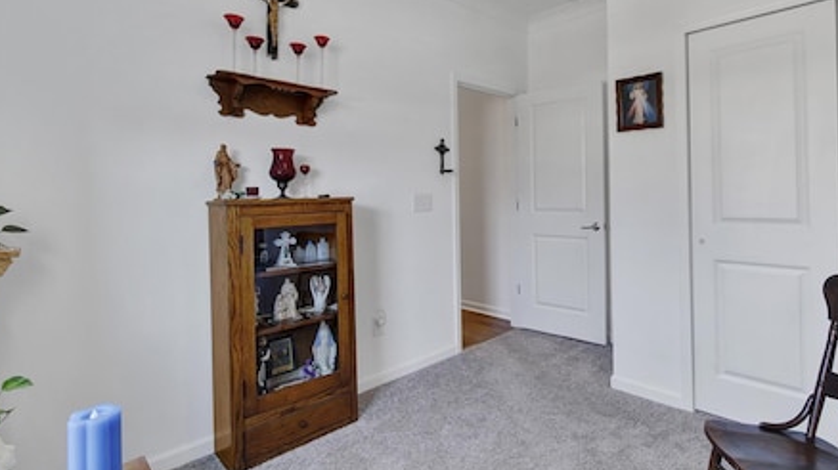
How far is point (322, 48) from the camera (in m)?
2.67
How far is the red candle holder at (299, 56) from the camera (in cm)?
246.1
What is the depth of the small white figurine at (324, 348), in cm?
245.7
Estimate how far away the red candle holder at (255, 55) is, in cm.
232.2
